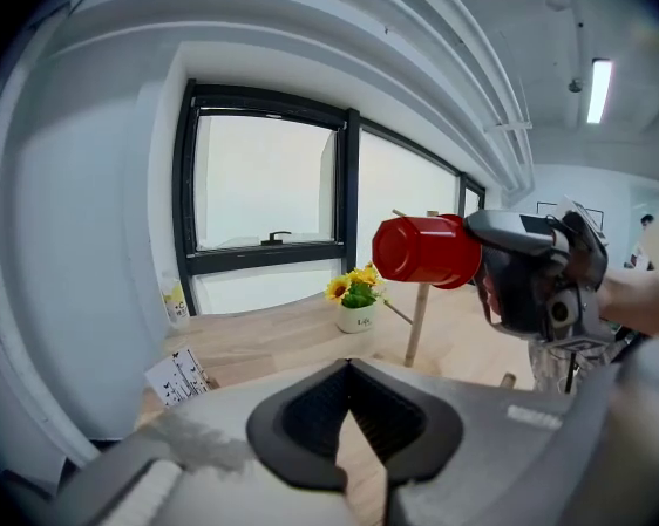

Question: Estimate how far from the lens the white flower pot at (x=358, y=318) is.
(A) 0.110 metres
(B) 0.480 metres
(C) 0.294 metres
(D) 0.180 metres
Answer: B

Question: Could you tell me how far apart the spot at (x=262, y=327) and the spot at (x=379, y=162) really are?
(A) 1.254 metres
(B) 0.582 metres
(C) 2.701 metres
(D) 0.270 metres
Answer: A

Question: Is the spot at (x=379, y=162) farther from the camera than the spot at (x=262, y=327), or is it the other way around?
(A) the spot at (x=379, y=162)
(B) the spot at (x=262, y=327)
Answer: A

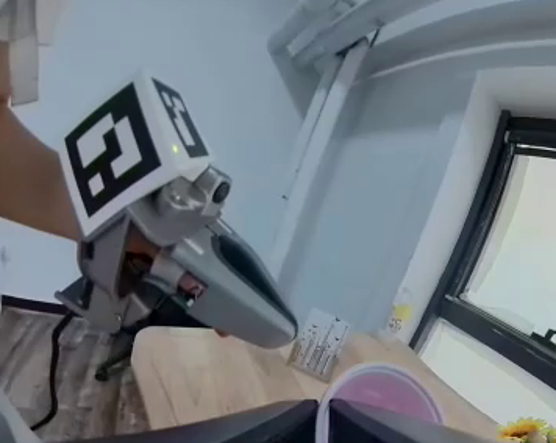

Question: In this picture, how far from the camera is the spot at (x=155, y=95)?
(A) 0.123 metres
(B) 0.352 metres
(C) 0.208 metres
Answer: A

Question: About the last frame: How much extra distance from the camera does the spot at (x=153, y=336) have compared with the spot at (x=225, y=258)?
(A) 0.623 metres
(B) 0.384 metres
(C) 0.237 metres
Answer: C

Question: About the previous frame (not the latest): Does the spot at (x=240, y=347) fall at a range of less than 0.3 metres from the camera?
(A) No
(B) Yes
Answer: A

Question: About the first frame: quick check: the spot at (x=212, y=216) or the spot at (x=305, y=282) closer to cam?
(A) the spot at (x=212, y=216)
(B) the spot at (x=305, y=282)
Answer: A

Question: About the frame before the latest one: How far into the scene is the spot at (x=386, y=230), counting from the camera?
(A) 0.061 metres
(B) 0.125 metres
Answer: B

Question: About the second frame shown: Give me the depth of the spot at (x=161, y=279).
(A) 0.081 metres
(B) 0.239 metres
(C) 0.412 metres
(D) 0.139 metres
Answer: D

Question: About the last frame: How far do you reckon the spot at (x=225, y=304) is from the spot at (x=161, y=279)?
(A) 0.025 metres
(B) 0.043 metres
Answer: B

